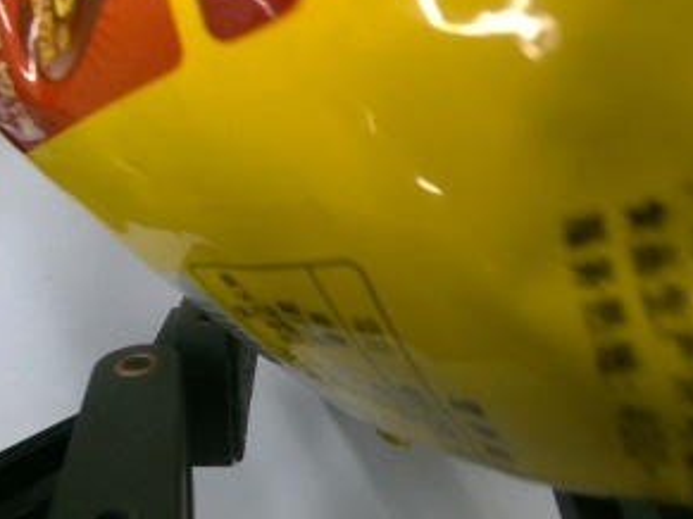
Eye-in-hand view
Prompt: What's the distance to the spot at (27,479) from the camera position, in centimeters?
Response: Looks like 6.7 cm.

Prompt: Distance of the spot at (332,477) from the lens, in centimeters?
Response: About 11.6 cm.

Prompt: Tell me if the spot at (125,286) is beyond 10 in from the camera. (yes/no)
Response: no

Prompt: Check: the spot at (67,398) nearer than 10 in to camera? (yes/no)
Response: yes

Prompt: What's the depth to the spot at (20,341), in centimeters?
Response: Close to 13.7 cm.

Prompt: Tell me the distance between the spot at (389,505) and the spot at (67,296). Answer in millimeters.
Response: ~103 mm

